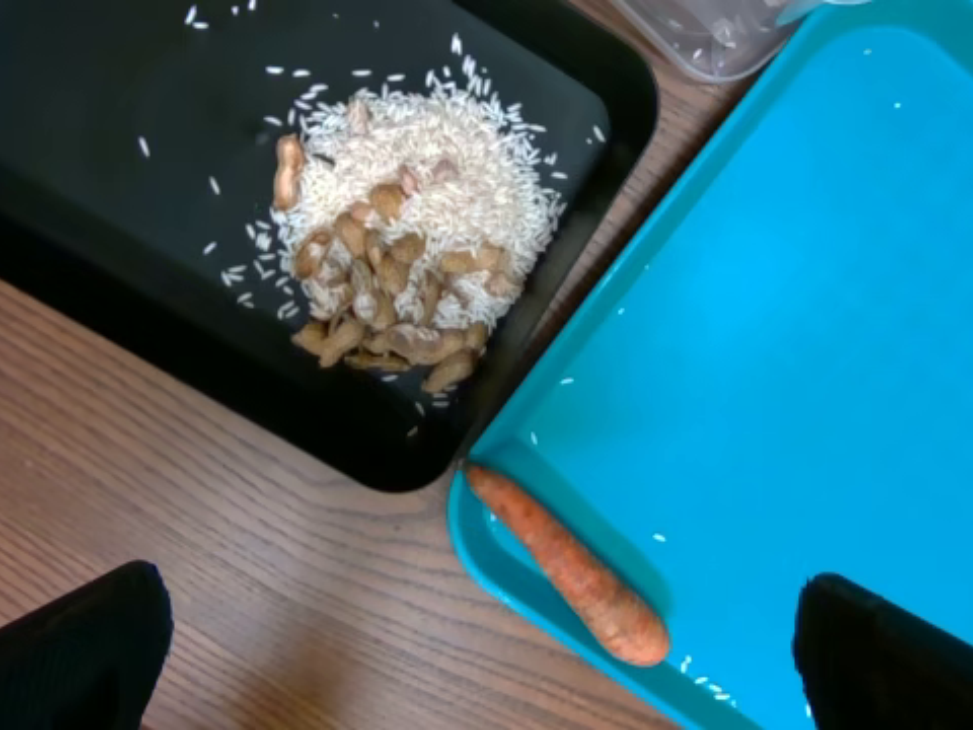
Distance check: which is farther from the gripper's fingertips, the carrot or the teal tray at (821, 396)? teal tray
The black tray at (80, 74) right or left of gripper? left
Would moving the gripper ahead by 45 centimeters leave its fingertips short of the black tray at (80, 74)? Nope
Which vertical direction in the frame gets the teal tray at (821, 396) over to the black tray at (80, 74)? up
